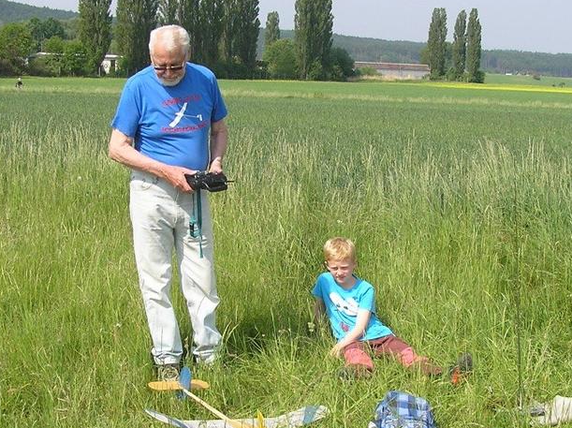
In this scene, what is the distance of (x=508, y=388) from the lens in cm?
387

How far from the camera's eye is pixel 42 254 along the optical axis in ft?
20.0

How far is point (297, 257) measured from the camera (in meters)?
6.14

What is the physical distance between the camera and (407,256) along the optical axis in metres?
6.13

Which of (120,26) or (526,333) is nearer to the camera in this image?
(526,333)

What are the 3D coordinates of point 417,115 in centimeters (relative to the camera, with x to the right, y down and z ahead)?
(503, -376, 3044)

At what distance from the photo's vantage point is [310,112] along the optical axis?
2901 cm

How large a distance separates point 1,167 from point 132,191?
5.47 m

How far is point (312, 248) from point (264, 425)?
3051 millimetres

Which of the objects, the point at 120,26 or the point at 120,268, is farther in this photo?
the point at 120,26

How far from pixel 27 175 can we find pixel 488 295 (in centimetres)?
581

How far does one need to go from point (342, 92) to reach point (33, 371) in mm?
56250

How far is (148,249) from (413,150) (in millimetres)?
8864

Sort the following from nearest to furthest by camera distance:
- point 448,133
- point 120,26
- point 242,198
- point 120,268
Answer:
point 120,268 → point 242,198 → point 448,133 → point 120,26

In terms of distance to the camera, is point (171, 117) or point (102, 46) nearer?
point (171, 117)

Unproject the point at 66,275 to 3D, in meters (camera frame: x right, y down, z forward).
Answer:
(-1.55, 0.44, 5.67)

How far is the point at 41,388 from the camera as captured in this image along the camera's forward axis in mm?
3933

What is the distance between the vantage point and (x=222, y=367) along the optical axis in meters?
4.32

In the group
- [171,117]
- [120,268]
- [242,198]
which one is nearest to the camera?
[171,117]

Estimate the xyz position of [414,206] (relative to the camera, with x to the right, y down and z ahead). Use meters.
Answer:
(1.17, -0.07, 7.17)

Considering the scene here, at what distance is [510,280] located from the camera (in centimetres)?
548

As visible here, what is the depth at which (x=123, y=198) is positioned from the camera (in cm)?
823

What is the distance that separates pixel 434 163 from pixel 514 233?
3320mm
